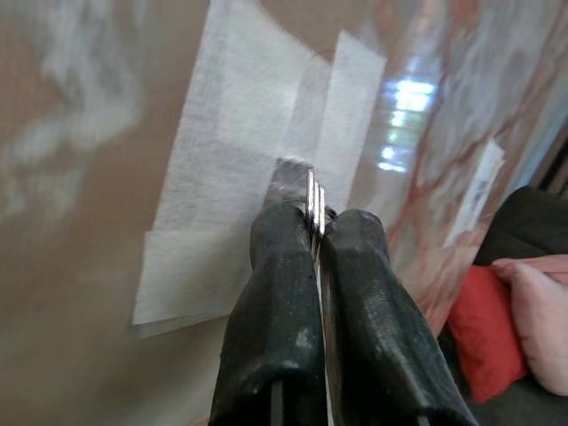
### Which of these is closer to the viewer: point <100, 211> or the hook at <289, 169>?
point <100, 211>

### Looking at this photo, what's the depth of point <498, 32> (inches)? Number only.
9.8

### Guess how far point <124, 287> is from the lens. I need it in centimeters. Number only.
10.3

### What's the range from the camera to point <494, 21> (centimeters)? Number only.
23.6

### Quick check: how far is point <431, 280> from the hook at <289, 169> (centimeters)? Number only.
30.1

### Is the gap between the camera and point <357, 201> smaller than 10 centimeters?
No.

